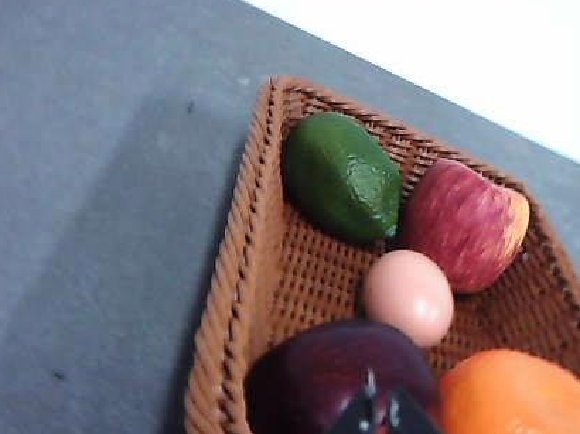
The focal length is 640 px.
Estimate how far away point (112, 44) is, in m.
0.454
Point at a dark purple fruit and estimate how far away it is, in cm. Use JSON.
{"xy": [327, 382], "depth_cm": 20.1}
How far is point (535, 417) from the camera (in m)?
0.233
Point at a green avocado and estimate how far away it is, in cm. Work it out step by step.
Pixel: (341, 177)
Edge pixels: (290, 131), (396, 229)
Apparent size = √((396 - 290)² + (229 - 131)²) = 144 px
Actual size ≈ 8.1 cm
Depth = focal length · actual size / apparent size = 640 · 8.1 / 144 = 36.0 cm
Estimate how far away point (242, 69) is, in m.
0.530
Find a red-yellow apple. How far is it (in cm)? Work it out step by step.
Pixel: (464, 222)
Edge pixels: (406, 201), (515, 256)
Apparent size = √((515 - 406)² + (256 - 201)²) = 122 px
Actual size ≈ 6.9 cm
Depth = focal length · actual size / apparent size = 640 · 6.9 / 122 = 36.2 cm
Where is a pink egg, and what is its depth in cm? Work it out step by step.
Pixel: (408, 296)
Edge pixels: (368, 270), (453, 319)
Apparent size = √((453 - 368)² + (319 - 270)²) = 98 px
Actual size ≈ 4.8 cm
Depth = focal length · actual size / apparent size = 640 · 4.8 / 98 = 31.3 cm
